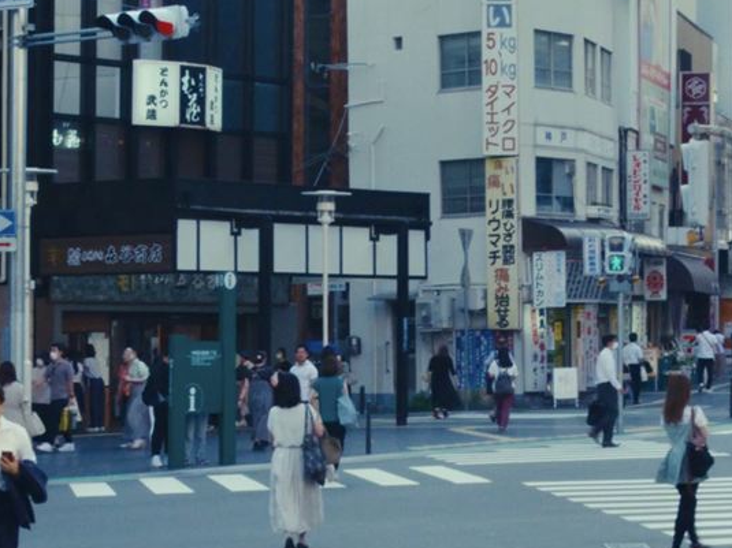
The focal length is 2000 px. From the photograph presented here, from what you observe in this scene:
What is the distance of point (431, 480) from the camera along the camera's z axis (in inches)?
1098

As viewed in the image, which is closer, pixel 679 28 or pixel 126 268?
pixel 126 268

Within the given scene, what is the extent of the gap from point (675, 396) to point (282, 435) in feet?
12.5

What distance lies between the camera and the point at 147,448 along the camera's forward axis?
3549 centimetres

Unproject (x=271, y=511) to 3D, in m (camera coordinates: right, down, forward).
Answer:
(-0.93, 2.34, 19.61)

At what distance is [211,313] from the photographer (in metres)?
48.1

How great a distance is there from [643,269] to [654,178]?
14.9ft

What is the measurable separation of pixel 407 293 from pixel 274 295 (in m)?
7.75

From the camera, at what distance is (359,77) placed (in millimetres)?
55693

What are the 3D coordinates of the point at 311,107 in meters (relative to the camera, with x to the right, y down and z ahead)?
(-1.53, -4.67, 56.14)

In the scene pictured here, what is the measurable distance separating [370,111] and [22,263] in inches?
1050

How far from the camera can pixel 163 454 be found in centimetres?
3224

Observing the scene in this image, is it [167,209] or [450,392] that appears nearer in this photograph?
[167,209]

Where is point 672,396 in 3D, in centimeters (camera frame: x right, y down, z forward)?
(288, 116, 1864)

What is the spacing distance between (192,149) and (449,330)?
8415 millimetres

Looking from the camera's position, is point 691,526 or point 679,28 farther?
point 679,28

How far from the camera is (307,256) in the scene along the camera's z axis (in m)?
41.7

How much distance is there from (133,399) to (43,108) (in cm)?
1254

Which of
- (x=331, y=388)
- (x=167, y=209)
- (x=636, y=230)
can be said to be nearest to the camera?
(x=331, y=388)

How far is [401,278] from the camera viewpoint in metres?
43.5

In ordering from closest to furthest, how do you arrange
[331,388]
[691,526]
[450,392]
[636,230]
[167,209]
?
[691,526]
[331,388]
[167,209]
[450,392]
[636,230]

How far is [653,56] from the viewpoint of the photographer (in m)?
61.4

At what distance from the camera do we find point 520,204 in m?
52.3
